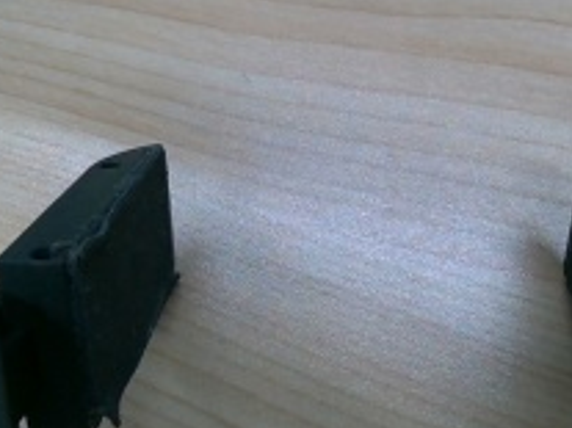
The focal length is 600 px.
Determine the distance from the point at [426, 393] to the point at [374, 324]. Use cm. 1.4 centimetres
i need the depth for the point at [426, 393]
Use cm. 9.7 centimetres
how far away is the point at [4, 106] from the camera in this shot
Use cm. 12.3 centimetres
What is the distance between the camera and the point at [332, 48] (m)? 0.126 metres
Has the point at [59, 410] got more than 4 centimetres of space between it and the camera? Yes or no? yes
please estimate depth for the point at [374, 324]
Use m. 0.102 metres
